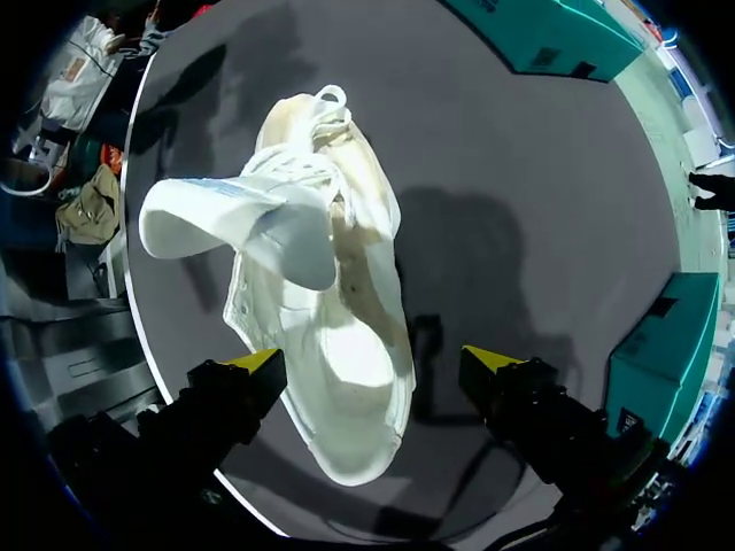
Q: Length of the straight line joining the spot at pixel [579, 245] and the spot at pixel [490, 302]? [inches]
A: 5.2 inches
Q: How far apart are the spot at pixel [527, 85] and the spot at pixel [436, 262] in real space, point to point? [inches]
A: 10.6 inches
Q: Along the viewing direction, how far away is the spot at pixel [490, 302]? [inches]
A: 8.1 inches
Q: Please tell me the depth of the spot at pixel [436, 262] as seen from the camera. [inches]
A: 8.2 inches
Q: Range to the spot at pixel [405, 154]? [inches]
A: 8.3 inches
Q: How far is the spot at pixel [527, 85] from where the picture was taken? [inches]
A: 7.9 inches
